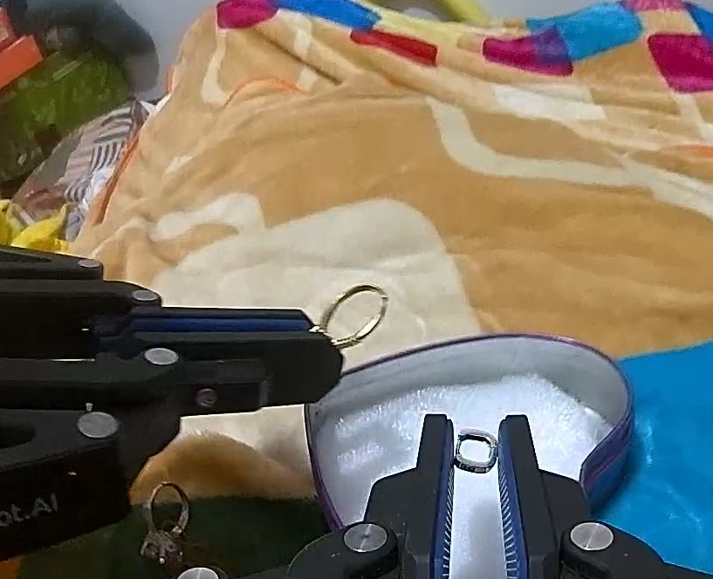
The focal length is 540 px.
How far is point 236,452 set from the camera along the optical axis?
189 millimetres

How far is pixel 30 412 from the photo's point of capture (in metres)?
0.08

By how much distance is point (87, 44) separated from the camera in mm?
1491

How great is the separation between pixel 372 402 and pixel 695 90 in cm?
51.9

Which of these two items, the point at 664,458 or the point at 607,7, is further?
the point at 607,7

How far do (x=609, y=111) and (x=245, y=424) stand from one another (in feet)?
1.54

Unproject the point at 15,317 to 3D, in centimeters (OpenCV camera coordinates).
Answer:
(-8.6, 0.6, 11.5)

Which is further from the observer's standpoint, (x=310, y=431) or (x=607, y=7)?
(x=607, y=7)

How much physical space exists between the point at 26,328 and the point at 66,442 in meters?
0.06

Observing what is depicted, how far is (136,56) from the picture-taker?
1682 mm

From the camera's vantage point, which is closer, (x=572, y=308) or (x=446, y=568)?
(x=446, y=568)

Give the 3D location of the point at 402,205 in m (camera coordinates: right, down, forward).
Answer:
(0.024, -0.045, 0.286)

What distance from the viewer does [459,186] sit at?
284 millimetres

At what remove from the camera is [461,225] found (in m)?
0.27

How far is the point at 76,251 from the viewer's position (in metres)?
0.40

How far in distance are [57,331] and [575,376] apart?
154 mm

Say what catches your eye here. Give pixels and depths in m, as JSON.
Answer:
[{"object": "heart-shaped tin", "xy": [395, 420], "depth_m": 0.166}]

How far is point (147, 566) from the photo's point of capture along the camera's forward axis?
0.17 meters
